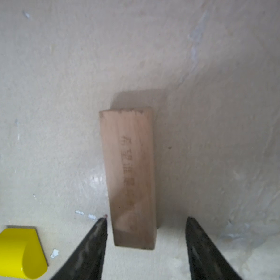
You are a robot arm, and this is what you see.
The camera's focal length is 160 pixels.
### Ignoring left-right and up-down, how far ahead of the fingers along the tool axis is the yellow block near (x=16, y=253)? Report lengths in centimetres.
0.6 centimeters

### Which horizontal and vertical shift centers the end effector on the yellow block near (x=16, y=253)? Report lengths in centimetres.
left: 9.1 centimeters, down: 3.1 centimeters

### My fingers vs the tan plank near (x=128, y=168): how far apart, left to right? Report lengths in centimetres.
left: 0.8 centimeters

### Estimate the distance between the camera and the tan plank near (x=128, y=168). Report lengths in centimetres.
7.9 centimeters

